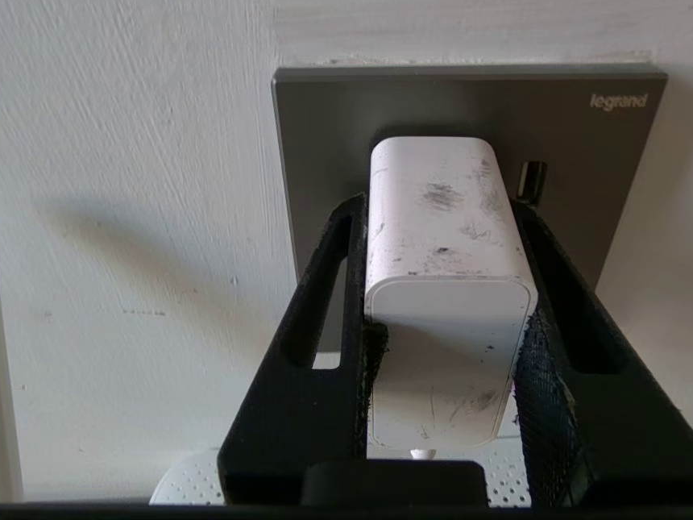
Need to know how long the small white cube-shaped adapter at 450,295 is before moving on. 68 millimeters
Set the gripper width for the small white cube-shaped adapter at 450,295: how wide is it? 29 millimeters
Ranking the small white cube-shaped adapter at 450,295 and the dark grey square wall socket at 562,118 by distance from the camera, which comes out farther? the dark grey square wall socket
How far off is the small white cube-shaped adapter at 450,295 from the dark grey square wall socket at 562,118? 54 millimeters
